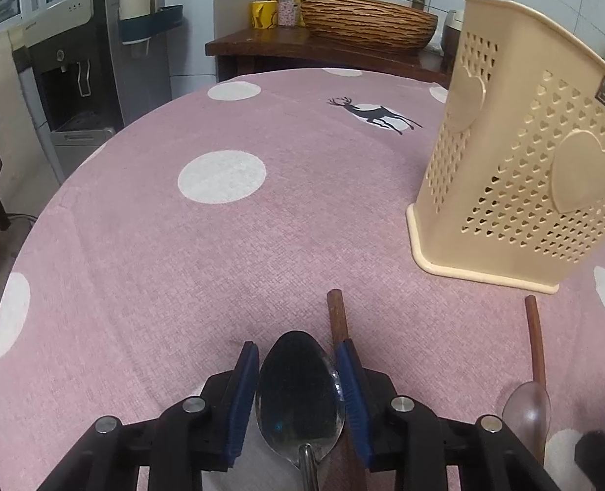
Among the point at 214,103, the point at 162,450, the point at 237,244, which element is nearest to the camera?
the point at 162,450

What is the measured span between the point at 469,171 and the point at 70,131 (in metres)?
0.954

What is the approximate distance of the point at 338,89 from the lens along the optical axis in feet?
1.210

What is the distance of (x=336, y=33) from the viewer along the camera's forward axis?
2.014ft

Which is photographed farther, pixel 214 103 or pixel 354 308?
pixel 214 103

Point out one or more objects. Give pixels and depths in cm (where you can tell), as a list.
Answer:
- steel spoon [300, 395]: 11.0 cm
- pink dotted tablecloth [199, 247]: 17.3 cm
- water dispenser [72, 66]
- brown chopstick [340, 320]: 14.5 cm

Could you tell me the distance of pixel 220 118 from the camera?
290 mm

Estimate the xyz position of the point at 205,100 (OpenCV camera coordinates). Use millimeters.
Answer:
(-118, -181, 326)

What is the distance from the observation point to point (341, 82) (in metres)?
0.391

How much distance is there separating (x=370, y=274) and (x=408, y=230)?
0.164 feet

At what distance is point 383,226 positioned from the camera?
195mm

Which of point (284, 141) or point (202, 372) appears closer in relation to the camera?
point (202, 372)

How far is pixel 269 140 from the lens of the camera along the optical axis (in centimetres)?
26.0

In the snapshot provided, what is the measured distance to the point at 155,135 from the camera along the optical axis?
0.871ft

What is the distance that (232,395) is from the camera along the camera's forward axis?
8.1cm

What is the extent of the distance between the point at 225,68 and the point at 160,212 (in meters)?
0.747

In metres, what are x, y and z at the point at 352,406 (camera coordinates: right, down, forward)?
(0.016, 0.051, 0.085)
